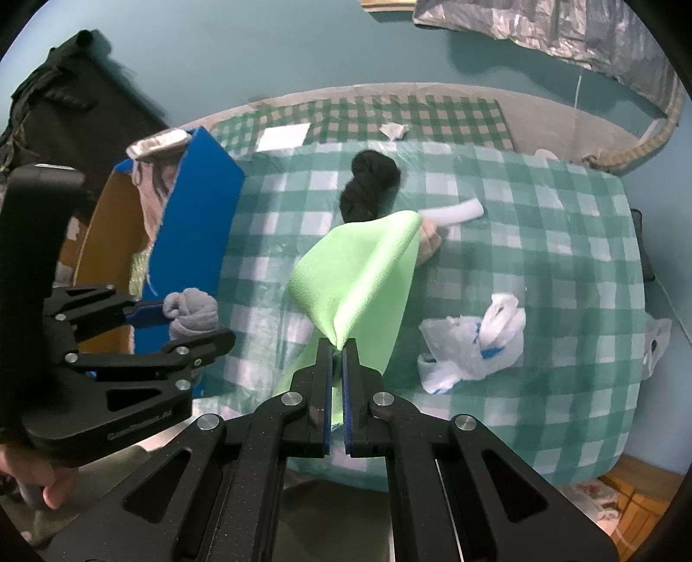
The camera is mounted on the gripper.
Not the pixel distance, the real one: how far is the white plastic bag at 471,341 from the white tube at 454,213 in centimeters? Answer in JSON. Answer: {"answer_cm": 12.9}
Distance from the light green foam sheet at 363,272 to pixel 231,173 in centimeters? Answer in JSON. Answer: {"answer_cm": 27.2}
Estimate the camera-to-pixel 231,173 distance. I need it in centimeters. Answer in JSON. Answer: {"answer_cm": 31.4}
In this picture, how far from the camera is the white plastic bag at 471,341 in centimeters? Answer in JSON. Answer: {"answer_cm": 18.9}
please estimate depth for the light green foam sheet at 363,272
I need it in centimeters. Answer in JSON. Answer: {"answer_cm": 13.3}
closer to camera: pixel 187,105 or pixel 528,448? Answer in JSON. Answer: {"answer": "pixel 528,448"}
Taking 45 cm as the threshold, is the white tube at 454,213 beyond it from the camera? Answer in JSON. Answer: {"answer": false}
